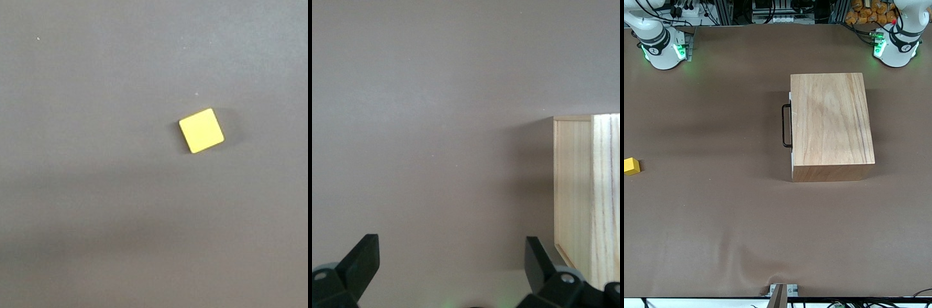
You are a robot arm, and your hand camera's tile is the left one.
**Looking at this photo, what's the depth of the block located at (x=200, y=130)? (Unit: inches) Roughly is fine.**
24 in

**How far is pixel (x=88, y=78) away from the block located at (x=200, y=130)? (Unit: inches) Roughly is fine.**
7 in

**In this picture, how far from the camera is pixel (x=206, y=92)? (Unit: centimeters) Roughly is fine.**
63 cm

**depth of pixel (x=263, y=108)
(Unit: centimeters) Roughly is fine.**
63 cm

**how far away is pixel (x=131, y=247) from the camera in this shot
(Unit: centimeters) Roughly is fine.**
68 cm

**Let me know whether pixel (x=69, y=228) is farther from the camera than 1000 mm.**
no

